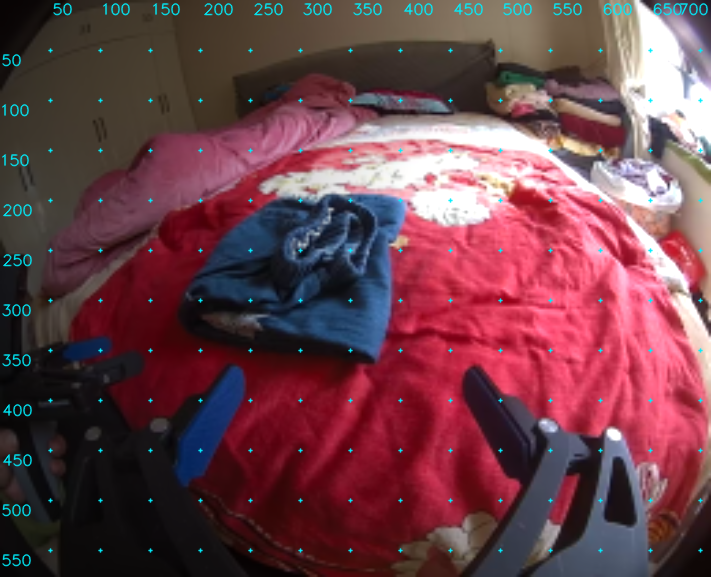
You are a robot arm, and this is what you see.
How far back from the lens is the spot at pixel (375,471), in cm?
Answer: 13.3 cm
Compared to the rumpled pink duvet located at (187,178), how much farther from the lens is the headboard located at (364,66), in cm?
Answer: 101.3 cm
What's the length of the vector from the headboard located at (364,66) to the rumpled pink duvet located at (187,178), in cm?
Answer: 180.2 cm
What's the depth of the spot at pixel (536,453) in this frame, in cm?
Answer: 5.6 cm
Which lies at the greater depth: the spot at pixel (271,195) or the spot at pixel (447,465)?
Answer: The spot at pixel (271,195)
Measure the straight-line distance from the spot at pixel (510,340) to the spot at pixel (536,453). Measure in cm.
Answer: 13.6 cm
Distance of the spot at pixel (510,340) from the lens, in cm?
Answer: 17.6 cm
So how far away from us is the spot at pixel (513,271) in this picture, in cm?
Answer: 22.5 cm
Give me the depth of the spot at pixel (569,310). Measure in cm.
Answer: 18.7 cm
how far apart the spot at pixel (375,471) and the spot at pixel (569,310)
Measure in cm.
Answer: 20.8 cm
